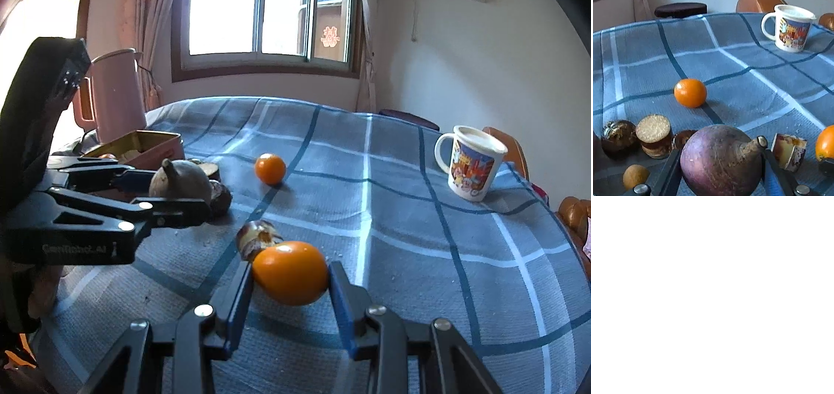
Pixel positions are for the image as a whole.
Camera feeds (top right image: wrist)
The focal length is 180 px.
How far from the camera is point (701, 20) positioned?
39.4cm

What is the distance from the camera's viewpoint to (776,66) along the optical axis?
326mm

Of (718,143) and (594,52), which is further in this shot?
(594,52)

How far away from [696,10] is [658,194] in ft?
6.811

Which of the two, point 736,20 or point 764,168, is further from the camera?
point 736,20

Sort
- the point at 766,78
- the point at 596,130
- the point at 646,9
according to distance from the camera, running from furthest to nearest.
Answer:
the point at 646,9 > the point at 766,78 > the point at 596,130

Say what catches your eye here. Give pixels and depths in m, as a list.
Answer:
- printed mug [790, 31]: 0.363 m
- round purple root [718, 174]: 0.086 m
- small tan fruit [635, 176]: 0.125 m
- cut chunk [788, 150]: 0.140 m

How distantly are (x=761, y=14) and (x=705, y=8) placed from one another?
169.2 cm

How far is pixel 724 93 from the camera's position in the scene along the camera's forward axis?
253mm

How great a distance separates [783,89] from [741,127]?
3.90 inches

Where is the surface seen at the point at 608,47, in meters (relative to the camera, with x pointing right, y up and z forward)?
(-0.210, 0.102, 0.312)

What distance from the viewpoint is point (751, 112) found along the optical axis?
22.1 centimetres

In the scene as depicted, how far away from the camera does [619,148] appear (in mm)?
152

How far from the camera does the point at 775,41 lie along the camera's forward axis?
42.5 centimetres

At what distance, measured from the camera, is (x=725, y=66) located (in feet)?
1.020

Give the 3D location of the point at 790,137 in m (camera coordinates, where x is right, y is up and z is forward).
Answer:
(0.068, -0.034, 0.148)

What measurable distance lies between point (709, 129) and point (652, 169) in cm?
8.7

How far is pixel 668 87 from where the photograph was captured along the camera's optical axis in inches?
10.28
